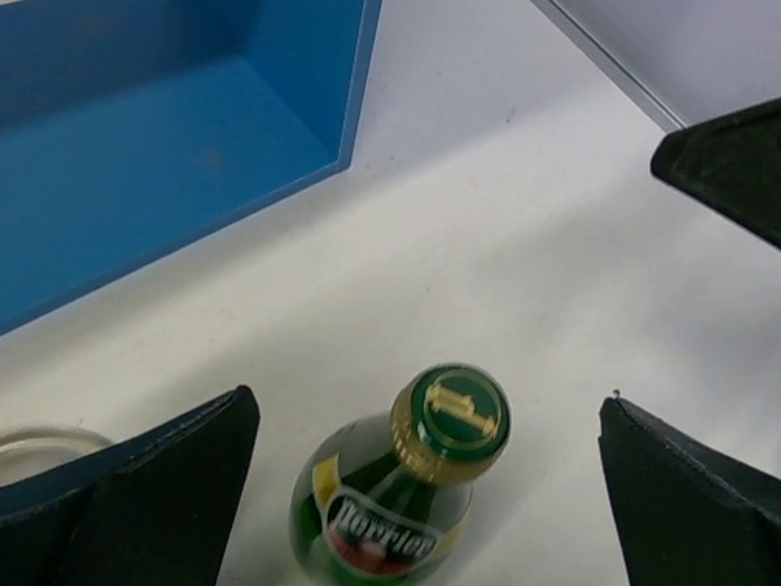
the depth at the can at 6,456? 273 mm
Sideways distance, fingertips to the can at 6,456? 197 mm left
